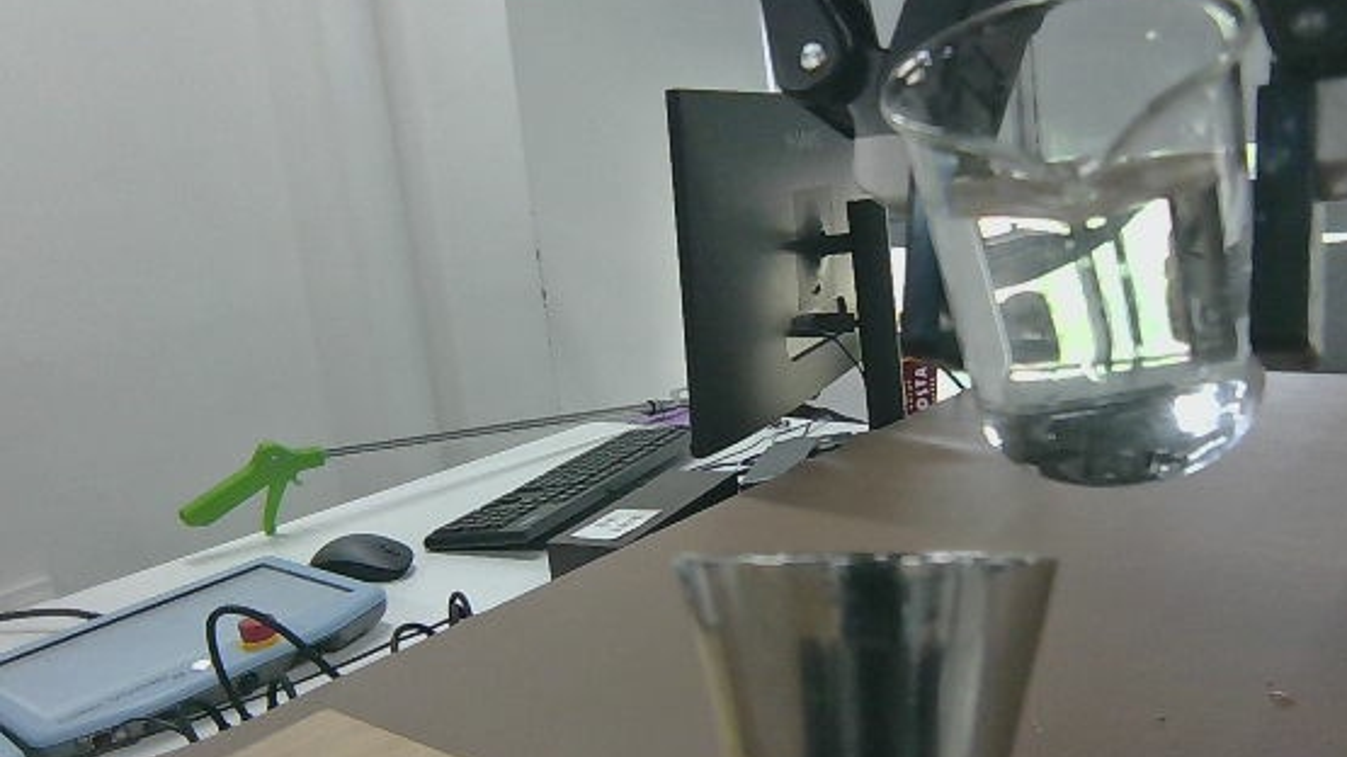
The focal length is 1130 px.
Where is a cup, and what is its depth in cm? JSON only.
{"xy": [1071, 122], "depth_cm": 15.6}
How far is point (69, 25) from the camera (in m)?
2.306
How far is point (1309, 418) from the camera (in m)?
1.051
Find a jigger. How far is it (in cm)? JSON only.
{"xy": [865, 673], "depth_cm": 12.6}
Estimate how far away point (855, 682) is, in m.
0.126
